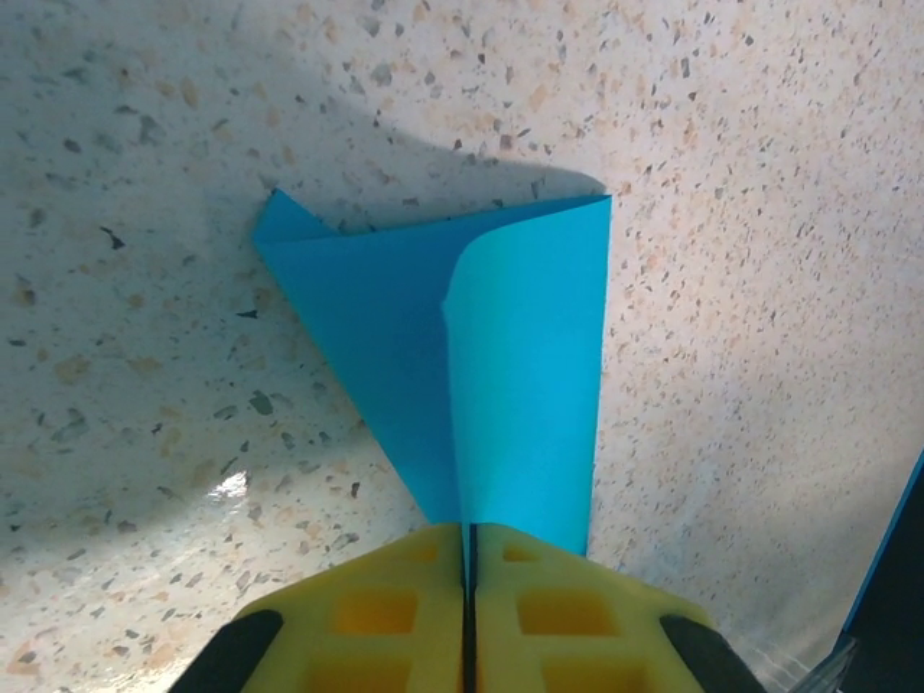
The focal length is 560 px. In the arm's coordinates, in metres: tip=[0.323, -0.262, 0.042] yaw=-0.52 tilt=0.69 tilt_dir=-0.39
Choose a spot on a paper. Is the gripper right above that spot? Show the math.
Paper: at (506, 347)
Going straight down, the gripper lands at: (374, 467)
Offset right in the image ~ 0.028 m
Offset up in the image ~ 0.022 m
Image right, in the arm's axes = (cos(yaw), sin(yaw)) = (cos(-0.52), sin(-0.52)) = (0.868, -0.497)
Image up, in the arm's axes = (-sin(yaw), cos(yaw)) = (0.497, 0.868)
Move = offset right * image right + offset up * image up = 0.028 * (0.868, -0.497) + 0.022 * (0.497, 0.868) = (0.035, 0.005) m
Goal = tip + move = (0.323, -0.262) + (0.035, 0.005) = (0.358, -0.257) m
Length of the move = sqrt(0.035**2 + 0.005**2) = 0.035 m
Lined up (within 0.02 m)? 0.035 >= 0.02, so no
